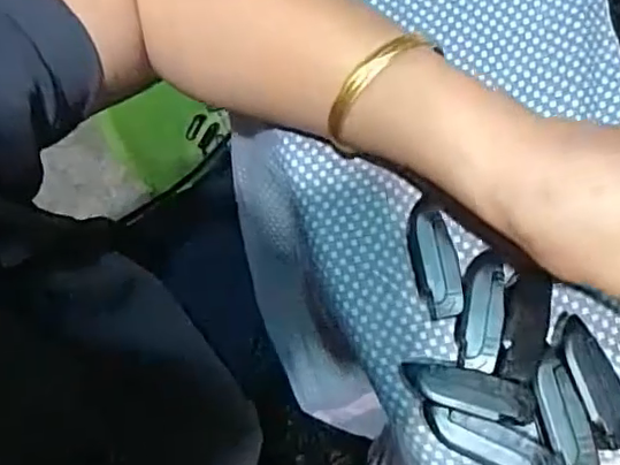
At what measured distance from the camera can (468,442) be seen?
273 millimetres

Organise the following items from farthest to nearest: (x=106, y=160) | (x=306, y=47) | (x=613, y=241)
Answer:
(x=106, y=160) > (x=306, y=47) > (x=613, y=241)

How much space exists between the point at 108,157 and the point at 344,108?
0.83 m

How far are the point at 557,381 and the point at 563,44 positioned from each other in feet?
0.55

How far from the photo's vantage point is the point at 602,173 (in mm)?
213

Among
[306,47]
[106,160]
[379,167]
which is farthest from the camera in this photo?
[106,160]

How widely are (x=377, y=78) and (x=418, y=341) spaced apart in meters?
0.12

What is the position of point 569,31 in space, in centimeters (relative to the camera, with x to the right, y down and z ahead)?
(13.0, -10.0, 32.9)

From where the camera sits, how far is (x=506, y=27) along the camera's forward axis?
1.090ft

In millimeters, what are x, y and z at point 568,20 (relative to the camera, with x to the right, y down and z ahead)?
(130, -106, 330)

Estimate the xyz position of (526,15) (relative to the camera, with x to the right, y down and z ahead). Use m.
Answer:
(0.109, -0.110, 0.333)

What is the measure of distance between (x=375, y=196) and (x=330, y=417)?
0.35 metres

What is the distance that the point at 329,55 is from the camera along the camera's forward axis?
0.28 m

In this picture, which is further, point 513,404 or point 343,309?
point 343,309

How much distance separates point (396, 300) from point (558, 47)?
0.496 feet

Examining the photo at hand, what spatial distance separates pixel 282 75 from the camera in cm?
29.1

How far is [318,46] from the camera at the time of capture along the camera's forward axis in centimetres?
28.0

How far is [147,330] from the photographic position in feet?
1.42

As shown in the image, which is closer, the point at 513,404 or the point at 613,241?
the point at 613,241

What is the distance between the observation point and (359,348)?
29.9 centimetres

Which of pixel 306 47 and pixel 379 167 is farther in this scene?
pixel 379 167

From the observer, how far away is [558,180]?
0.22 metres
